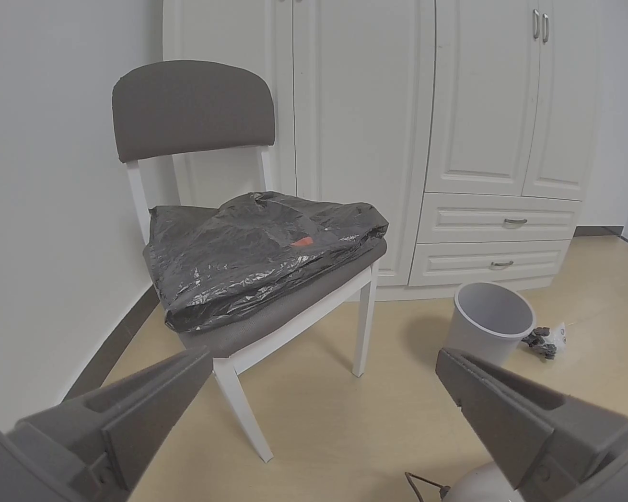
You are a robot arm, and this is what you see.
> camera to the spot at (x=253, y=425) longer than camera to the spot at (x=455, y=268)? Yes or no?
no
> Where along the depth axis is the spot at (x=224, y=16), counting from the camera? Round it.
The spot at (x=224, y=16) appears at a camera distance of 19 inches.
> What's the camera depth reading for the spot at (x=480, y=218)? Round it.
The spot at (x=480, y=218) sits 30 inches from the camera.
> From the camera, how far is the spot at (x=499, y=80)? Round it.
The range from the camera to the spot at (x=499, y=80) is 21 inches.
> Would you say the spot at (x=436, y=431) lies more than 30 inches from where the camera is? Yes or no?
no
